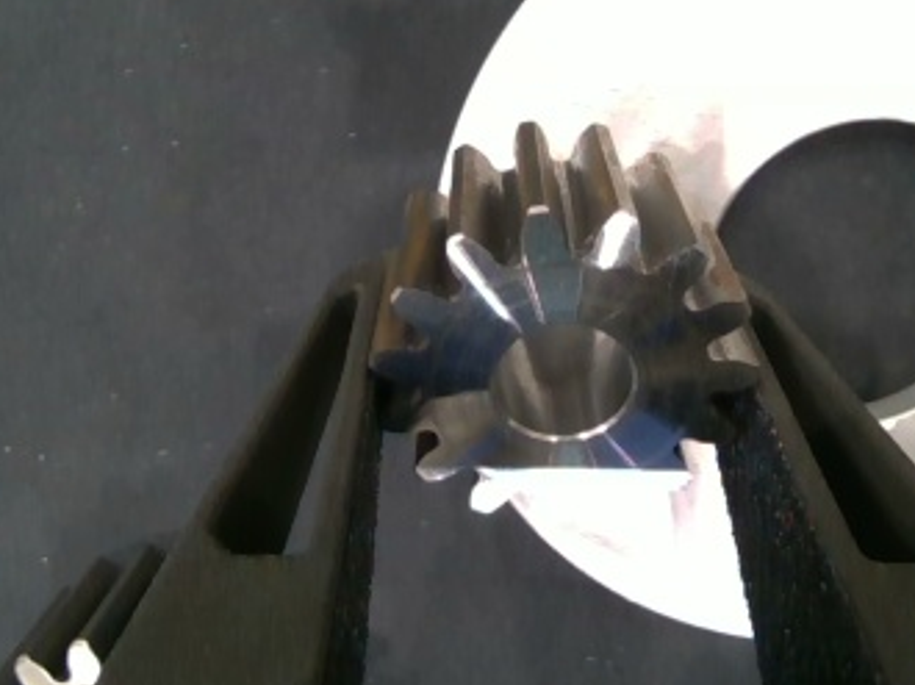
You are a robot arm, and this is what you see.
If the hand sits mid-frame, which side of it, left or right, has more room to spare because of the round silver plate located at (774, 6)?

Left.

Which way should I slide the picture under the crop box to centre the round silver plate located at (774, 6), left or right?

Left.

